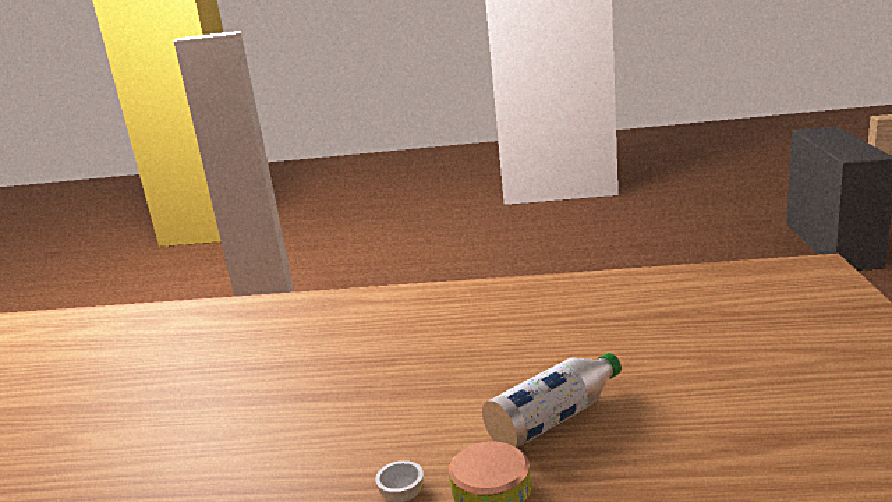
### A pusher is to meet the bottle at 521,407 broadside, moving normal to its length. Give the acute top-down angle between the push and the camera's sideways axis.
~56 degrees

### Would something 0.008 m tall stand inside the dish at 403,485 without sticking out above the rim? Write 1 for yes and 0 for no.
1

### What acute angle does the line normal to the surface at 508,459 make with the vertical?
~0 degrees

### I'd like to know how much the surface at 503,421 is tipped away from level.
~89 degrees

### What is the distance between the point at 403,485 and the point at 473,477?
~0.092 m

